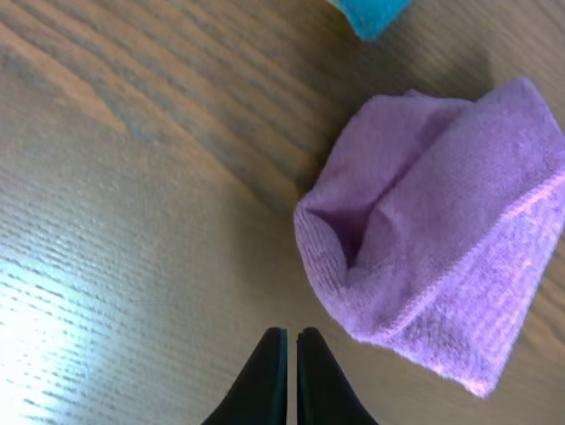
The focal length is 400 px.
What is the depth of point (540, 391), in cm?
25.6
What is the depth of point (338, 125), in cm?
21.4
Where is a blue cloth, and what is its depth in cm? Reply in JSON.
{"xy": [371, 5], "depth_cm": 17.9}
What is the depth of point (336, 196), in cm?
17.7
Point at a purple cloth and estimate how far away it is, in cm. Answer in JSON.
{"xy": [429, 216], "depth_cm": 16.5}
